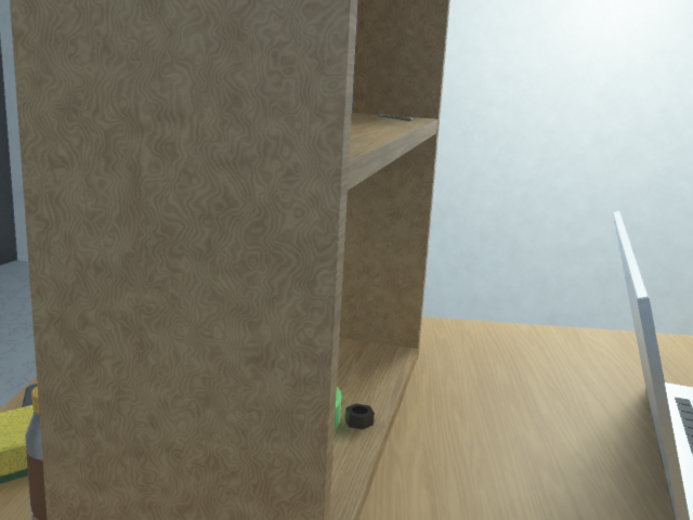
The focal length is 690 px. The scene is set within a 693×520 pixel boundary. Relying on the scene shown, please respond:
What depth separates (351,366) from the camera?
0.81 metres

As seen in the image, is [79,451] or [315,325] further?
[79,451]

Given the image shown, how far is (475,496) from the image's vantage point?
0.60 meters

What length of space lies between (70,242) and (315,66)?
0.608 ft

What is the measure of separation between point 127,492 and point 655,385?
373mm

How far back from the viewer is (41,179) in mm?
409

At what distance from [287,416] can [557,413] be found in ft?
1.47

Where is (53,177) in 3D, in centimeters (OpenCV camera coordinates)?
(-17.3, -4.9, 40.6)

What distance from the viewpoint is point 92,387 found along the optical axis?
17.23 inches

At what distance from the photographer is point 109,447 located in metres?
0.45

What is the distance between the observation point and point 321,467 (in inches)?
16.22

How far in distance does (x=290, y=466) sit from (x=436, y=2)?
558mm

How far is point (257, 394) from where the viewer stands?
0.41 metres

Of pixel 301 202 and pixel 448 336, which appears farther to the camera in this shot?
pixel 448 336

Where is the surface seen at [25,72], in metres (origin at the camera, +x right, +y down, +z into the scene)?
(-0.184, -0.108, 0.394)

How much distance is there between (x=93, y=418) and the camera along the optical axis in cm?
44.4

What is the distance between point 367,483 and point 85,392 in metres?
0.26

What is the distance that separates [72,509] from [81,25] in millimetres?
315

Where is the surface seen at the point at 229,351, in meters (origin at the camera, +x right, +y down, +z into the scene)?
(-0.070, 0.054, 0.407)

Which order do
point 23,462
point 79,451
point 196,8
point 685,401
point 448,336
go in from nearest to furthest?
point 196,8
point 79,451
point 23,462
point 685,401
point 448,336

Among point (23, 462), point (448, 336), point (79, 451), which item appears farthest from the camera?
point (448, 336)

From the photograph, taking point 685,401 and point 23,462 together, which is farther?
point 685,401

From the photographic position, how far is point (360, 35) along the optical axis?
79.5 cm
